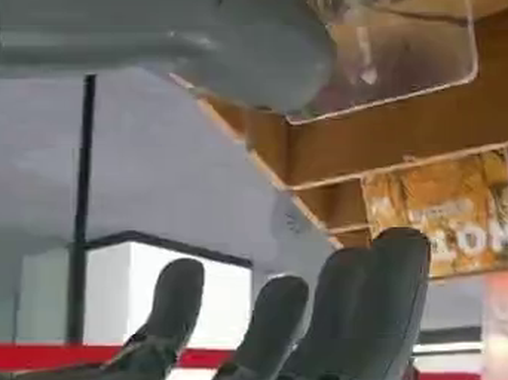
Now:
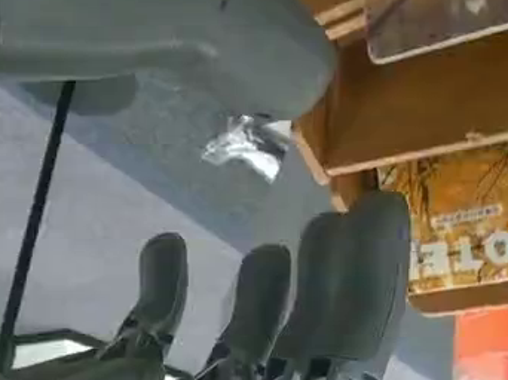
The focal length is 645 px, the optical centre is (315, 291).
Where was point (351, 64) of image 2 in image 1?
hidden
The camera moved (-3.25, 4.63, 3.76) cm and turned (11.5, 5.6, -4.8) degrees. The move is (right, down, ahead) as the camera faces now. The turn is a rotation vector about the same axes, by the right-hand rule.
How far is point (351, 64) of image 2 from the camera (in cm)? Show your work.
Same point in image 1: hidden, so can't triangulate
Depth by eye ≈ 21.1 cm
